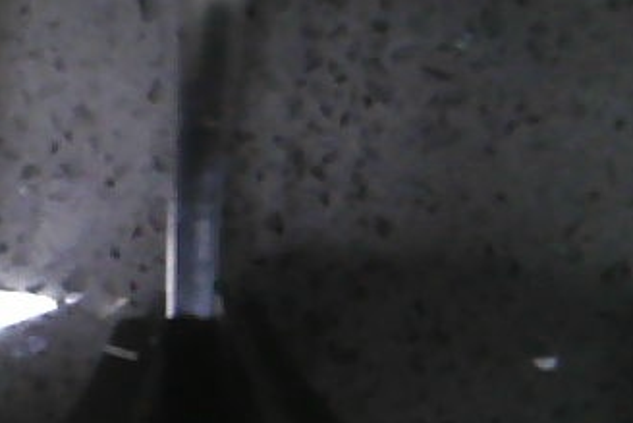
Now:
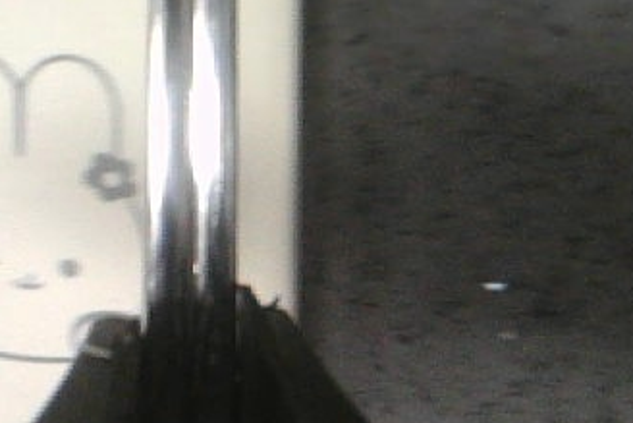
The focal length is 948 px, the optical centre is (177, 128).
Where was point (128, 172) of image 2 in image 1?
out of view
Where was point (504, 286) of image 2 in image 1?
out of view
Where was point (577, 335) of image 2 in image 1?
out of view
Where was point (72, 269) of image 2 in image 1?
out of view
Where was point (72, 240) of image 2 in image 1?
out of view
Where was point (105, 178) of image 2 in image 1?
out of view
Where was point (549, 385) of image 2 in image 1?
out of view
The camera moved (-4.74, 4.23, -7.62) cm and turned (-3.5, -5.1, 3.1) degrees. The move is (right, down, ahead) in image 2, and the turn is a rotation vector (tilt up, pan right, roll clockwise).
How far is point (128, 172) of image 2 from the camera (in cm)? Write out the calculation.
Same point in image 1: out of view, so can't triangulate
Depth ≈ 21.4 cm
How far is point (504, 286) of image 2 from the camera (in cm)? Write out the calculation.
Same point in image 1: out of view, so can't triangulate
Depth ≈ 20.7 cm
